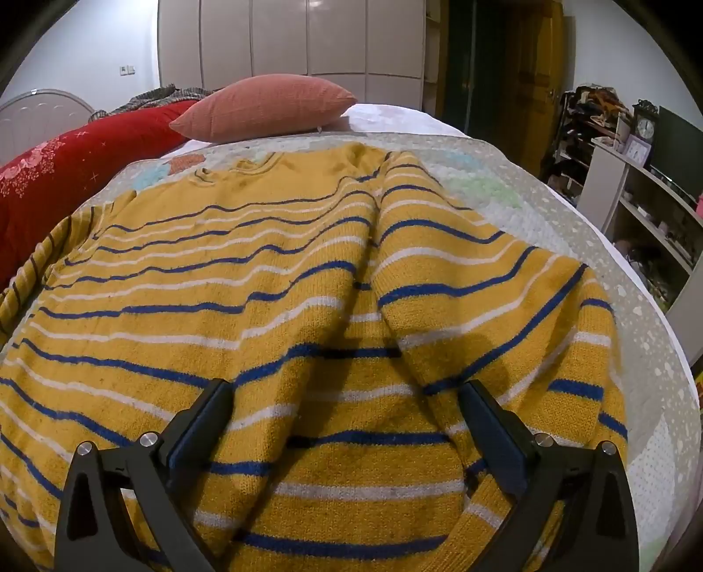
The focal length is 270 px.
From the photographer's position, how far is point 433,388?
97 mm

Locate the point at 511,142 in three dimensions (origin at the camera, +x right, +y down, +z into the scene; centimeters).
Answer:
(173.0, -167.8, 207.5)

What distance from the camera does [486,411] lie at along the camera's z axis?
0.08m

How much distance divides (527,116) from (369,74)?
1.59 meters

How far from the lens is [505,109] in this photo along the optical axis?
1.96m

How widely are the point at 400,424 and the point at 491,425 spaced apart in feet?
0.12

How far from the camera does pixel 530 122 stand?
1.70 m

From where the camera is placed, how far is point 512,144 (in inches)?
81.02

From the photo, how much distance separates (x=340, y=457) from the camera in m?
0.08

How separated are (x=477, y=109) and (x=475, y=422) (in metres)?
3.41

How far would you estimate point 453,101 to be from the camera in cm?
217.0

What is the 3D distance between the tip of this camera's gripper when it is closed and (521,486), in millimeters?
94

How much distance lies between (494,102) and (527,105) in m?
0.61

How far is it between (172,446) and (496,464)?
0.10 meters

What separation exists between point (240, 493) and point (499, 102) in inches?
135.10

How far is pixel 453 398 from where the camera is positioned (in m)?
0.10

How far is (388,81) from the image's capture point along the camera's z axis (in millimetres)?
1537

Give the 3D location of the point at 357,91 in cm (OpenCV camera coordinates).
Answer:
(8.5, -162.6, 161.2)

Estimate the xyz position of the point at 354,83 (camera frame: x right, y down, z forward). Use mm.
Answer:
(58, -1670, 1564)
